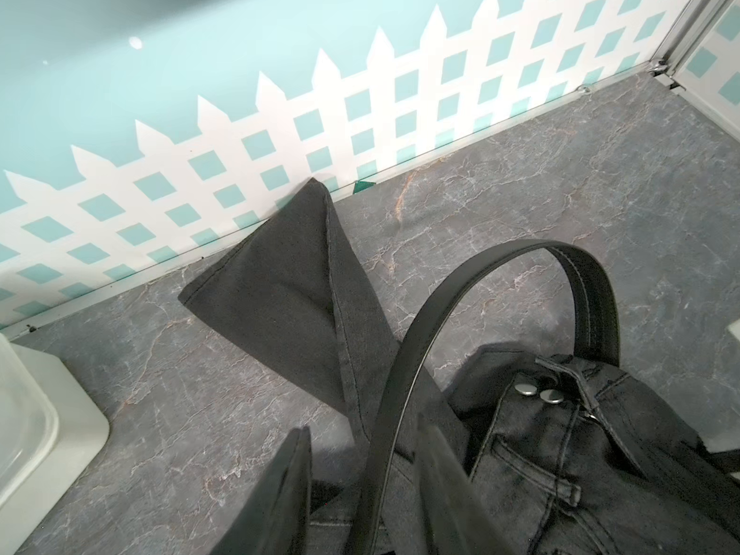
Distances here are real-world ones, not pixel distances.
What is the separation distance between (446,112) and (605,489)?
0.39 m

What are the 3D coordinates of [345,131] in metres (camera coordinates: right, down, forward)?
(-0.031, -0.165, 0.378)

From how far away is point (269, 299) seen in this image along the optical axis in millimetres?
356

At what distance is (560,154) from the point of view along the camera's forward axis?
0.41 m

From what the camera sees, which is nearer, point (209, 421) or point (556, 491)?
point (556, 491)

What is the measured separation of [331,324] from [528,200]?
26.8 cm

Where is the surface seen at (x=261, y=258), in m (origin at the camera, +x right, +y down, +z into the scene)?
(-0.129, -0.022, 0.370)

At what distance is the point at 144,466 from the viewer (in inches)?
12.02

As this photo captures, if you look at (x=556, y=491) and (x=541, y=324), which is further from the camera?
(x=541, y=324)

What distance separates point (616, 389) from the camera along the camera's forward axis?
248 millimetres

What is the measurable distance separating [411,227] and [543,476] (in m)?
0.25

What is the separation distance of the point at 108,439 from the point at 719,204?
69.3 centimetres

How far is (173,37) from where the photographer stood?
0.24 m

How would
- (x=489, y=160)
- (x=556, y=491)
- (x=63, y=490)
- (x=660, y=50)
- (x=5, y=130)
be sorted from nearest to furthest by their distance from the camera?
(x=556, y=491) < (x=5, y=130) < (x=63, y=490) < (x=489, y=160) < (x=660, y=50)

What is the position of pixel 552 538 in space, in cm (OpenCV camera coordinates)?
(11.7, 15.8, 21.4)

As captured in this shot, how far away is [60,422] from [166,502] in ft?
0.38

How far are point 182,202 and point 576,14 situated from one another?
51.2cm

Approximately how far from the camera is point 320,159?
393mm

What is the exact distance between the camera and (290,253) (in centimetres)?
36.7

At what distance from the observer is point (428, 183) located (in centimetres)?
40.6

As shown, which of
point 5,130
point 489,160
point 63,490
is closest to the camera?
point 5,130

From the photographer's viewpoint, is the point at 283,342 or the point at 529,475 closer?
the point at 529,475

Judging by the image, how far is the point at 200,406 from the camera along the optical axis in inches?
12.74
